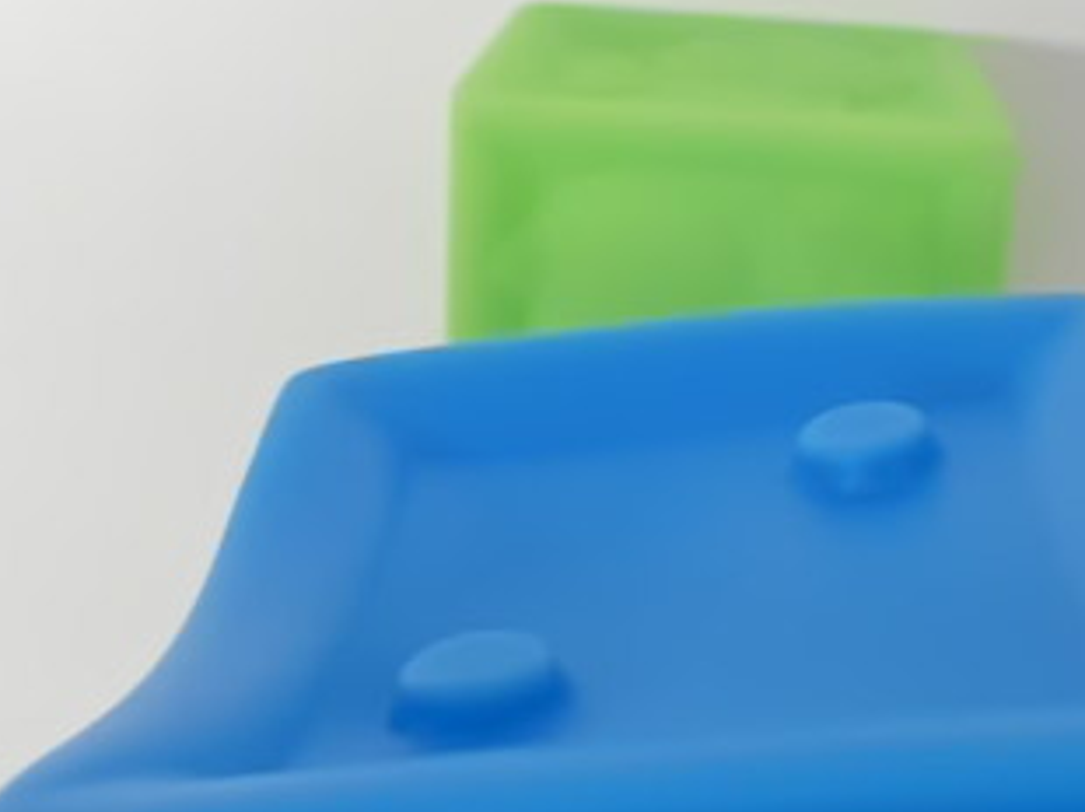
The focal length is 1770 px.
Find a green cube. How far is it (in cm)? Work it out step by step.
Position in the image: (652, 162)
Endpoints: (457, 175), (1008, 127)
Span in pixels = √((1008 − 457)² + (175 − 127)²) = 553 px
Actual span ≈ 5.2 cm
Depth = focal length × actual span / span in pixels = 1770 × 5.2 / 553 = 16.6 cm
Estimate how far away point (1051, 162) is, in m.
0.215
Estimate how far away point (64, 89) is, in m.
0.214
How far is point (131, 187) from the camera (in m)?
0.217
